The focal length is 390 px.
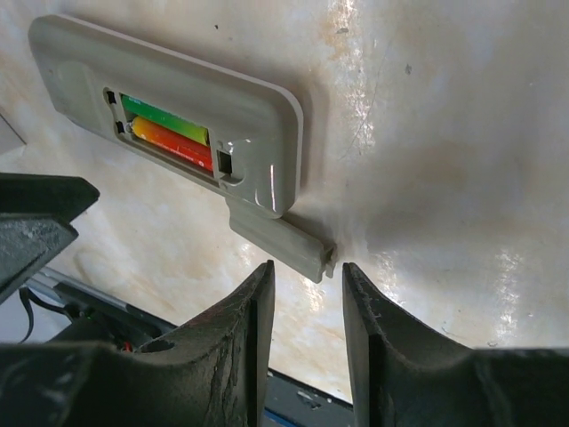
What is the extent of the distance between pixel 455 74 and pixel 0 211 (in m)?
0.20

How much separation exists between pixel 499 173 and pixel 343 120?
0.05 metres

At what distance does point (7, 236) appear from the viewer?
0.520 feet

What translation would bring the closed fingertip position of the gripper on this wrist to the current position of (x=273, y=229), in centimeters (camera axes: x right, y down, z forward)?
(-1.4, -1.4, 1.7)

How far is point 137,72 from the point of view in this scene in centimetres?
14.2

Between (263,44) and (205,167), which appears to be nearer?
(263,44)

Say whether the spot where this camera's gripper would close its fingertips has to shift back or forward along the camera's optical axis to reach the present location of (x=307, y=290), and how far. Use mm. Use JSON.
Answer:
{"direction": "forward", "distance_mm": 42}

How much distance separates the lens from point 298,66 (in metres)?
0.12

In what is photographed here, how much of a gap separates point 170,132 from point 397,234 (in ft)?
0.31

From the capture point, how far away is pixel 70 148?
25.3cm

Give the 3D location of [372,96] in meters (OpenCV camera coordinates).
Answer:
(0.026, -0.035, 0.113)

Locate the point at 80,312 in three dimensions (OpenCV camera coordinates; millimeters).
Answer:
(-215, 105, 425)

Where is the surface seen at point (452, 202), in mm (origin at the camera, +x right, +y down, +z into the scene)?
(52, -3, 116)

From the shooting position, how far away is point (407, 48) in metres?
0.10

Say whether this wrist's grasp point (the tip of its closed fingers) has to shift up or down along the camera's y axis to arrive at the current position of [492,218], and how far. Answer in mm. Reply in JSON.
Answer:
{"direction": "up", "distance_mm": 20}

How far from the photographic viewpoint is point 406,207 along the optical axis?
0.13 metres

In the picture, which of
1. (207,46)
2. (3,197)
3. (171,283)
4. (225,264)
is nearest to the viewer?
(207,46)

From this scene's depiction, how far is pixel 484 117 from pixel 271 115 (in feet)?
0.20

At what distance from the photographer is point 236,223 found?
180 mm

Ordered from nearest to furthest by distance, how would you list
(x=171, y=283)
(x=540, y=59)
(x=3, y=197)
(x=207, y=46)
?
(x=540, y=59), (x=207, y=46), (x=3, y=197), (x=171, y=283)

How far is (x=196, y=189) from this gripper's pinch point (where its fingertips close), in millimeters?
79

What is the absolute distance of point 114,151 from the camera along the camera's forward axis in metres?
0.22

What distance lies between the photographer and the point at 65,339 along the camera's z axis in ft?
1.28

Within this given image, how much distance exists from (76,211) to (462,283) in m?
0.18

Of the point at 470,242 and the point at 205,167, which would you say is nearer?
the point at 470,242

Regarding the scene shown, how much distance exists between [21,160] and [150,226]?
0.476ft

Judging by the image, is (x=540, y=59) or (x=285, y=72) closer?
(x=540, y=59)
